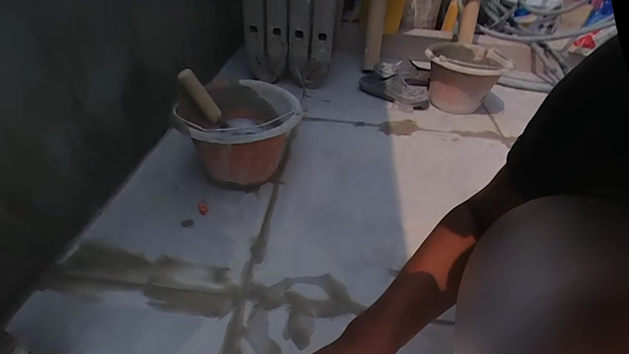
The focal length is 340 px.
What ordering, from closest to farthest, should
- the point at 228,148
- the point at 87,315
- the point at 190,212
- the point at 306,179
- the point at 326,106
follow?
1. the point at 87,315
2. the point at 228,148
3. the point at 190,212
4. the point at 306,179
5. the point at 326,106

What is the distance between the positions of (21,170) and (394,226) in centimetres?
62.7

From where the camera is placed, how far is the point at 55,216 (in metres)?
0.557

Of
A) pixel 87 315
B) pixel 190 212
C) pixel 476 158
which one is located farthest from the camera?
pixel 476 158

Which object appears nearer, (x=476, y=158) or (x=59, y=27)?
(x=59, y=27)

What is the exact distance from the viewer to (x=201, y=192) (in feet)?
2.273

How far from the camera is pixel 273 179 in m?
0.753

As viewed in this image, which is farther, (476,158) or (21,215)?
(476,158)

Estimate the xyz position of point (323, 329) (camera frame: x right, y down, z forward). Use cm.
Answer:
(1.3, 22.6, 51.2)

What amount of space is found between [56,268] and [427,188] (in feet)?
2.426

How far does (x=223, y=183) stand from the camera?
702 millimetres

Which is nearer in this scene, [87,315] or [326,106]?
[87,315]

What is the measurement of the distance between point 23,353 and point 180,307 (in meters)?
0.186

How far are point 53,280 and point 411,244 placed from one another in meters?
0.608

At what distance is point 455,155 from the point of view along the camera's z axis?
0.900 metres

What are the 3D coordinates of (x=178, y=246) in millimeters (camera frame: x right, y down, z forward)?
(-239, 123, 606)

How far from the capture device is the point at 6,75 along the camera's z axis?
0.446 m

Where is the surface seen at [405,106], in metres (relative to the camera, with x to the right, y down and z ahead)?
(0.291, -0.226, 1.097)

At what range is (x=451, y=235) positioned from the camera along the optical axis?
1.296ft

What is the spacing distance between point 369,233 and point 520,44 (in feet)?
4.002

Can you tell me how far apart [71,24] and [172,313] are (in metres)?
0.460

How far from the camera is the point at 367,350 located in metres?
0.302

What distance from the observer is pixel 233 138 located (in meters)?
0.596
